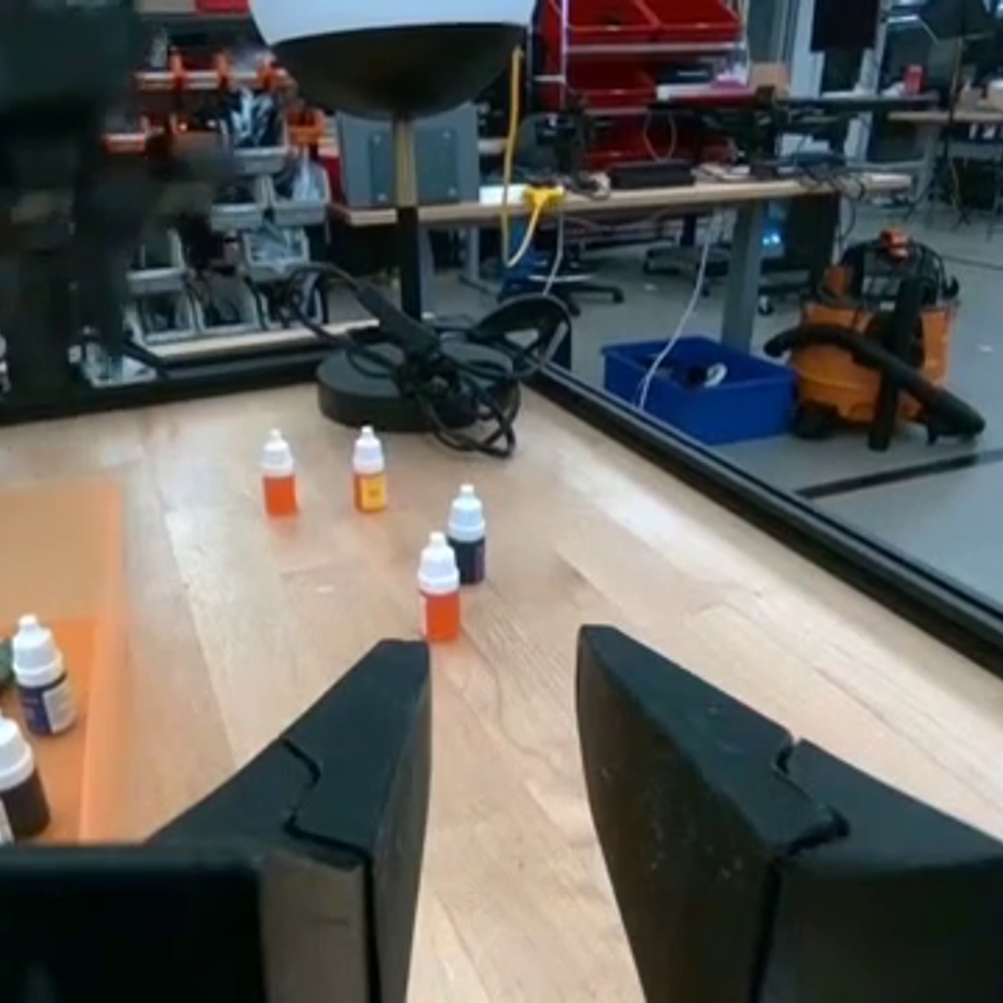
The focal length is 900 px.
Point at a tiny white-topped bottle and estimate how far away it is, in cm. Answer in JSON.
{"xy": [43, 686], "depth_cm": 34.0}
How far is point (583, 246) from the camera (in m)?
4.402
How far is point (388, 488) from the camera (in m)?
0.549
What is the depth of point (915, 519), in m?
2.213
